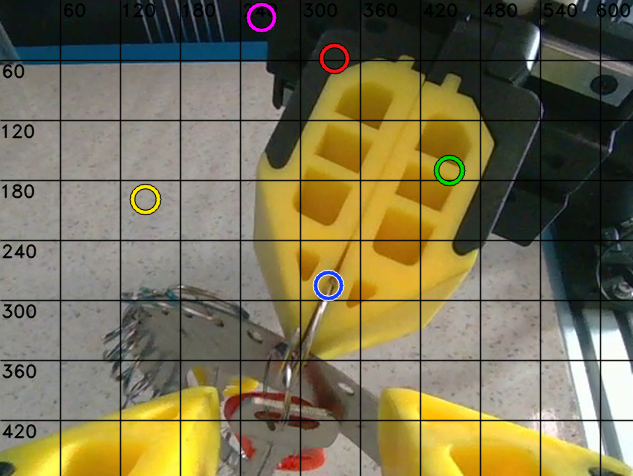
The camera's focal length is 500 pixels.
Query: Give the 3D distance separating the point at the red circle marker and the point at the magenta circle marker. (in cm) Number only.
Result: 61.3
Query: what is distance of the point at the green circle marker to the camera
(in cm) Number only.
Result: 10.8
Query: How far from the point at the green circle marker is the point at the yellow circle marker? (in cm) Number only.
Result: 42.9
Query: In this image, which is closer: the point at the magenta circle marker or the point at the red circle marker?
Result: point at the red circle marker
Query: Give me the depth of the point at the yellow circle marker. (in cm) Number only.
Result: 48.8
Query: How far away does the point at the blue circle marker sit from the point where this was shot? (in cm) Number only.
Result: 10.3
